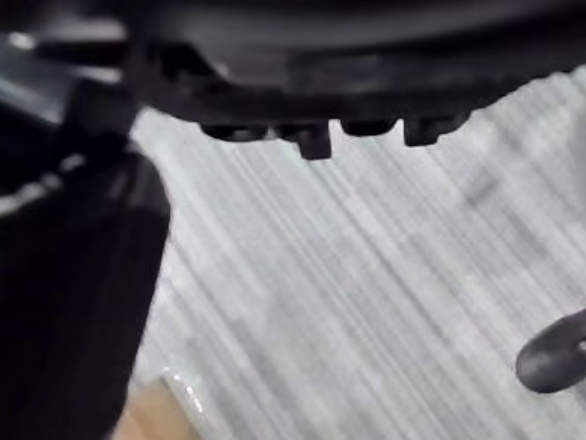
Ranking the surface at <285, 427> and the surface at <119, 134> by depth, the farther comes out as the surface at <285, 427>.
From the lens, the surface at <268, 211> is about 28.4 inches away.
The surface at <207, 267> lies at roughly 30.8 inches from the camera.
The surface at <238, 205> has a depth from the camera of 29.1 inches.
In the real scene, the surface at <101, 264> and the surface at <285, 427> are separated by 31.6 inches, point to point.
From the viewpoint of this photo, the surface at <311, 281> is 28.2 inches away.
